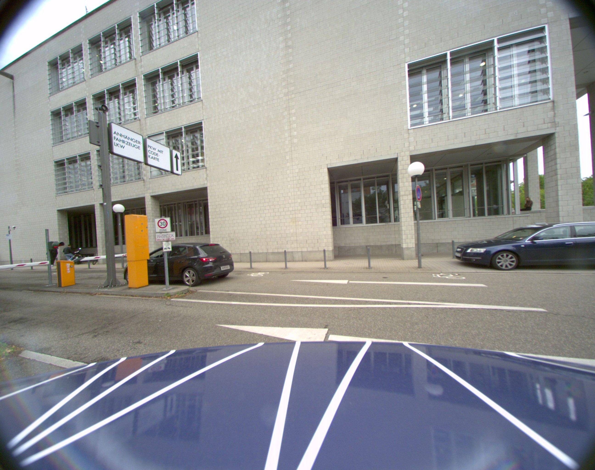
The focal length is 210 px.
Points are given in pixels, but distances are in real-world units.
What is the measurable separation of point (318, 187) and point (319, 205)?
0.89 m

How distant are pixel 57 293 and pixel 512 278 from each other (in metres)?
14.5

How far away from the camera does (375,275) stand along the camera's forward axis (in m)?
7.68

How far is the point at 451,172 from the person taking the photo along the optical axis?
13.5 metres

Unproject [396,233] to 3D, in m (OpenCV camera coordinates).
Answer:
(5.60, -0.21, 11.99)

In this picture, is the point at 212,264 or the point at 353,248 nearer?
the point at 212,264

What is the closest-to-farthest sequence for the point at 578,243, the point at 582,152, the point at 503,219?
the point at 578,243
the point at 582,152
the point at 503,219

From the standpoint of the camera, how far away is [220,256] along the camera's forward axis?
23.8ft

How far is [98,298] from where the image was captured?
243 inches

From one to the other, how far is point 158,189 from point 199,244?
4710mm

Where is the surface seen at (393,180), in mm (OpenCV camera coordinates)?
(5411, -3260, 11953)

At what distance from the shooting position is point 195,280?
6.58 metres

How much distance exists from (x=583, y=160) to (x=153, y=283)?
15818mm

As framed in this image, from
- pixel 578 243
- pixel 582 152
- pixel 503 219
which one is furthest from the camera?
pixel 503 219

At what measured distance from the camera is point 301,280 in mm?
7538

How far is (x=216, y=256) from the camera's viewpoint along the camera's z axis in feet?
23.5

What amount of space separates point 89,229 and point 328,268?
25897 mm

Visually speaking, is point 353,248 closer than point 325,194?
No

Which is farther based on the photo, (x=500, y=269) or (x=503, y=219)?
(x=503, y=219)

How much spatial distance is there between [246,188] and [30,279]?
41.1 ft

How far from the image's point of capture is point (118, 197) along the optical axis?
1541cm

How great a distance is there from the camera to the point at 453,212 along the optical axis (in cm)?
1144

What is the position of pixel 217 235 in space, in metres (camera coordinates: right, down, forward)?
(-4.92, -0.12, 12.74)
